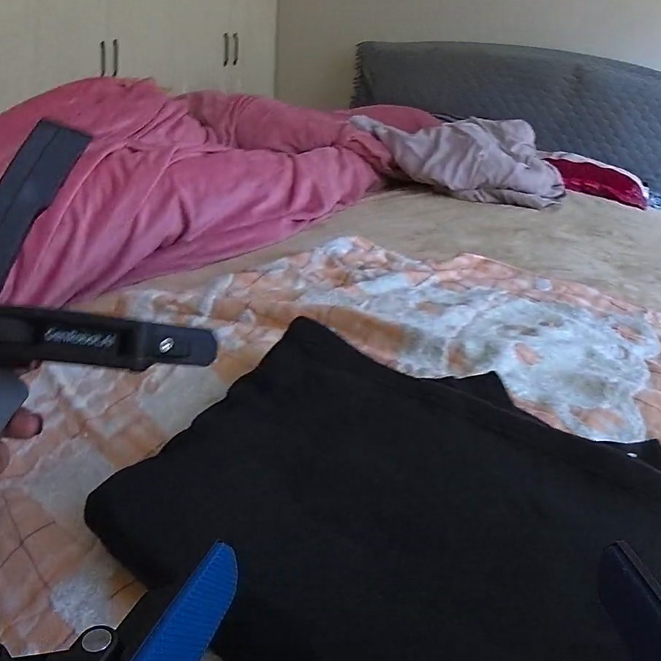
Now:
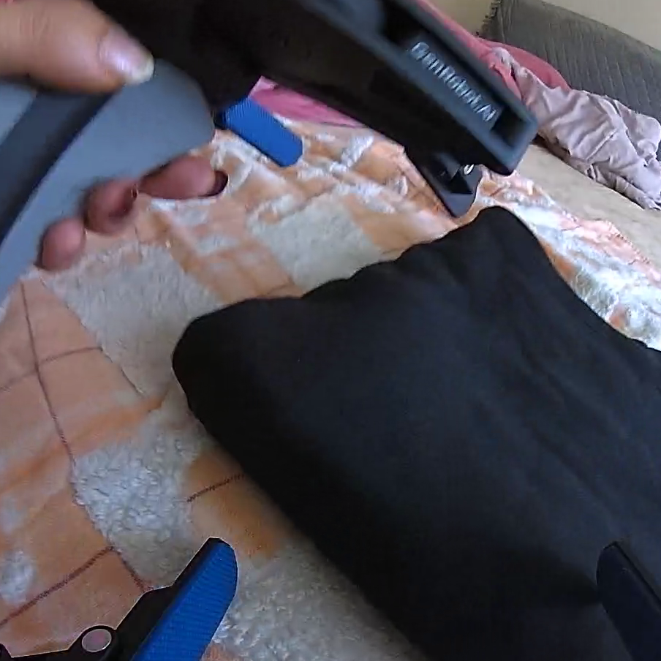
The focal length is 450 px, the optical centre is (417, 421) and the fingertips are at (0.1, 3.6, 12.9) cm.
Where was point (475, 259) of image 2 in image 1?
[280, 370]
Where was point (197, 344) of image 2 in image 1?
[94, 509]
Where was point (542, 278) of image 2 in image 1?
[342, 363]
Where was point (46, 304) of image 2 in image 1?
[18, 501]
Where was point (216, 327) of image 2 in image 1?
[102, 496]
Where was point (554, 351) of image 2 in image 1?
[352, 425]
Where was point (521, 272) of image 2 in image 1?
[322, 365]
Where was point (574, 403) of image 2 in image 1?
[375, 465]
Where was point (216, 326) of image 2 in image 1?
[101, 495]
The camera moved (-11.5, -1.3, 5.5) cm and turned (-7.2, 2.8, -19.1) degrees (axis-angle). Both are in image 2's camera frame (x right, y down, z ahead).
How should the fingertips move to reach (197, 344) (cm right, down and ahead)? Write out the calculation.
Match in image 1: (94, 509)
Lens distortion: too large to triangulate
Estimated depth ≈ 13.5 cm
Right of the camera ≈ -7.3 cm
Down from the camera ≈ -2.6 cm
From the fingertips = (right, down, depth) − fingertips = (-7.3, -2.6, 13.5) − (0.1, 3.6, 12.9) = (-7.4, -6.2, 0.6) cm
If I closed now, would that point be between the fingertips? no
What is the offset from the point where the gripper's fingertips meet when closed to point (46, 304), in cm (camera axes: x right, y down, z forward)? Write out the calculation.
Match in image 1: (18, 501)
Lens distortion: too large to triangulate
Estimated depth ≈ 14.4 cm
Right of the camera ≈ -16.5 cm
Down from the camera ≈ -5.2 cm
From the fingertips = (right, down, depth) − fingertips = (-16.5, -5.2, 14.4) − (0.1, 3.6, 12.9) = (-16.6, -8.8, 1.5) cm
If I closed now, would that point be between the fingertips? no
